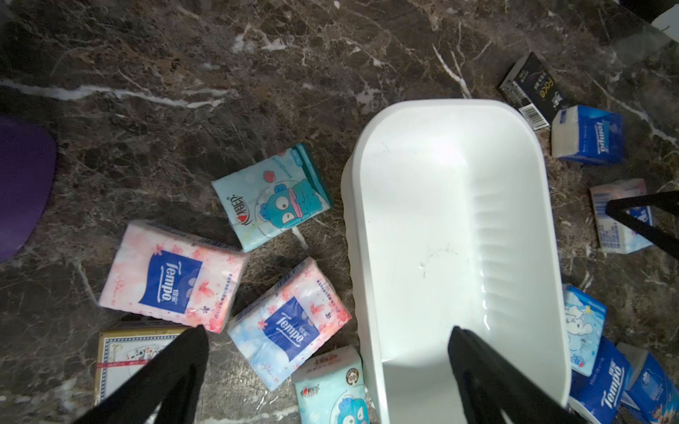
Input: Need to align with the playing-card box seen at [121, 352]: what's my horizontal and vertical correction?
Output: 135 millimetres to the left and 58 millimetres down, roughly.
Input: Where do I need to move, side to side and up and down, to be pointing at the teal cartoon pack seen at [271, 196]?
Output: It needs 44 millimetres to the left and 17 millimetres up.
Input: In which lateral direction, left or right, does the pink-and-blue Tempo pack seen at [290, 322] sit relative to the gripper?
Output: Left!
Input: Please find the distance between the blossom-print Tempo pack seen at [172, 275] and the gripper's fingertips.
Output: 116 millimetres.
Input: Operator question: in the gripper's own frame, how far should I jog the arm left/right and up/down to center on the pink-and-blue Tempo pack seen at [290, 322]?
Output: The sideways and vertical offset from the gripper's axis to the pink-and-blue Tempo pack seen at [290, 322] is 30 millimetres to the left and 57 millimetres down.
